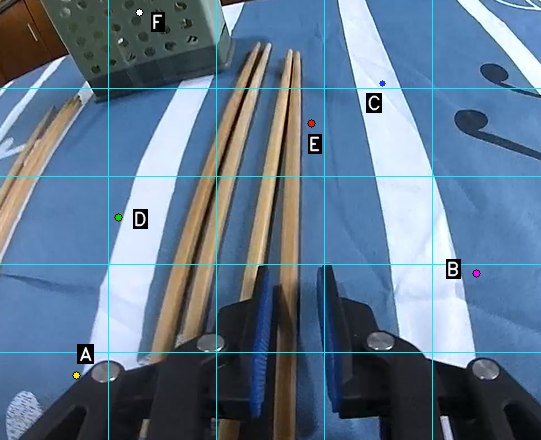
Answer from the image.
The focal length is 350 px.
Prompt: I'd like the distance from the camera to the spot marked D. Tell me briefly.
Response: The spot marked D sits about 17.9 centimetres away.

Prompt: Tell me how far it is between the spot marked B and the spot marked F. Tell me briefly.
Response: The distance is about 26.1 centimetres.

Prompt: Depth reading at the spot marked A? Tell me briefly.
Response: Depth: 12.9 centimetres.

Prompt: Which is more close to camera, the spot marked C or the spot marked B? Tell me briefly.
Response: The spot marked B is closer.

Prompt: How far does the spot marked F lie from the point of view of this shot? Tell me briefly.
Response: The camera is 20.4 centimetres from the spot marked F.

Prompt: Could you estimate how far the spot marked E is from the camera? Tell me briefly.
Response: I'd estimate 19.0 centimetres.

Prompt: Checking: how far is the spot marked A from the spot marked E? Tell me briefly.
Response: 18.0 centimetres or so.

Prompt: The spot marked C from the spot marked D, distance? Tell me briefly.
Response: Close to 18.0 centimetres.

